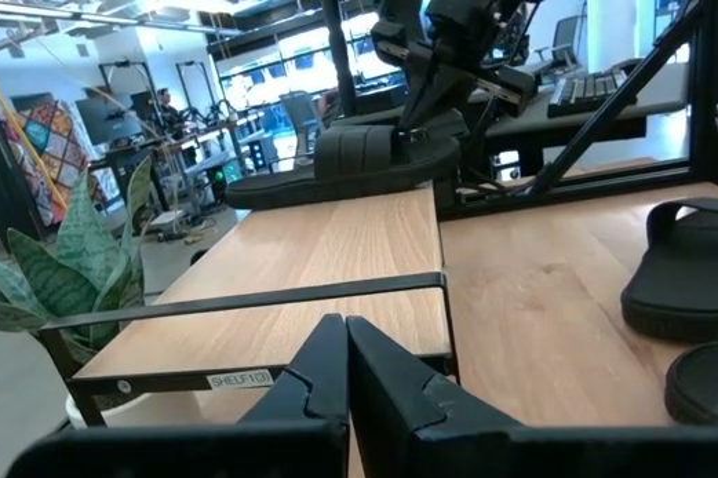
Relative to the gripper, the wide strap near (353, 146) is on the right.
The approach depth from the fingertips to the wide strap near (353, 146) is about 13.2 inches.
